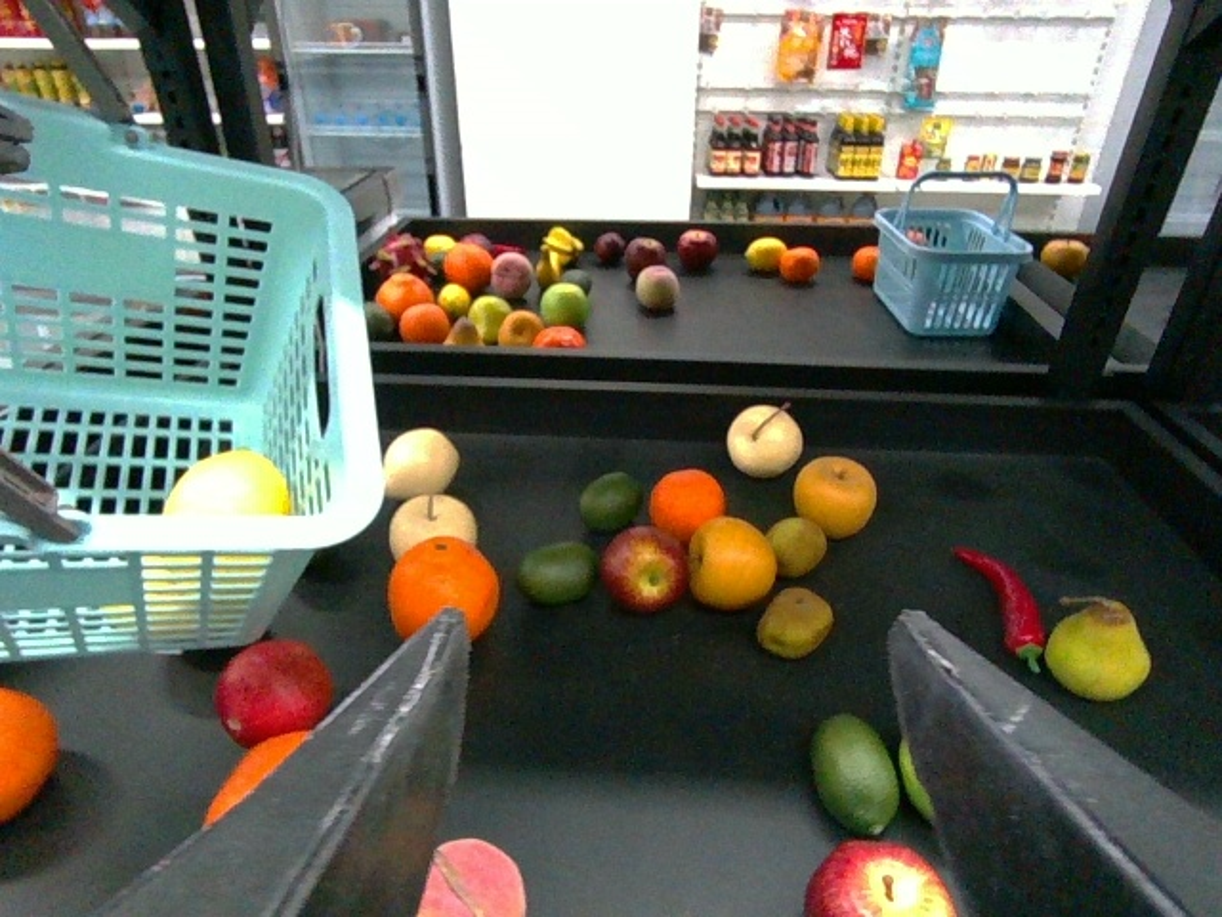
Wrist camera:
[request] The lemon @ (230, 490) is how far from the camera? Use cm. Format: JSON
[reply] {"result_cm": 43.4}
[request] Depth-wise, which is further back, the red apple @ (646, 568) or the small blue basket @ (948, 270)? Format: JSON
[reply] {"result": "small blue basket"}
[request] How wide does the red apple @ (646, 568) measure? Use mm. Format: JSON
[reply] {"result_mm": 78}
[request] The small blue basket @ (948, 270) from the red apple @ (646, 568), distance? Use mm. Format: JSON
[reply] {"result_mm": 949}
